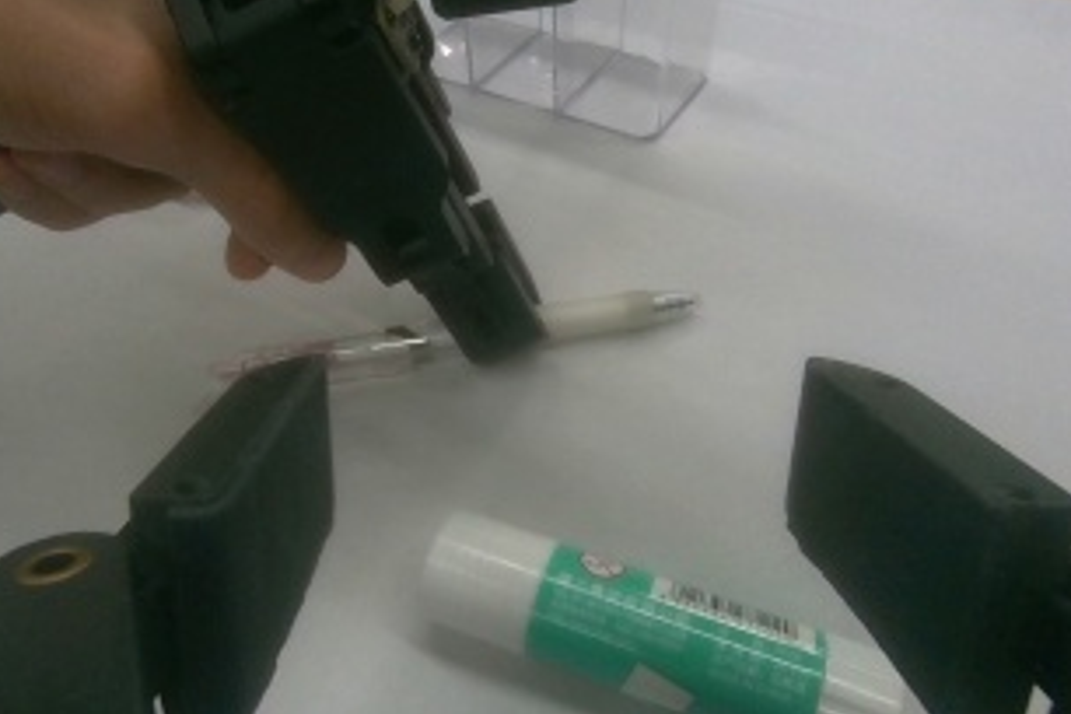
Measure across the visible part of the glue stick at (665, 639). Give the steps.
Physical size ≈ 2.3 cm
Endpoints: (644, 699), (684, 587)
Size in the image = √((684 − 644)² + (699 − 587)²) = 119 px
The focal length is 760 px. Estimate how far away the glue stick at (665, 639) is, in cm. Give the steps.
Distance = focal length × physical size / size in the image = 760 × 2.3 / 119 = 14.7 cm
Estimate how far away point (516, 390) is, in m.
0.224
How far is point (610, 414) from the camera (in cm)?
21.6
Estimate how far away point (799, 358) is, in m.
0.225
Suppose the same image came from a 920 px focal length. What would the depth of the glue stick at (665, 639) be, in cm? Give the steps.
Distance = focal length × physical size / size in the image = 920 × 2.3 / 119 = 17.8 cm
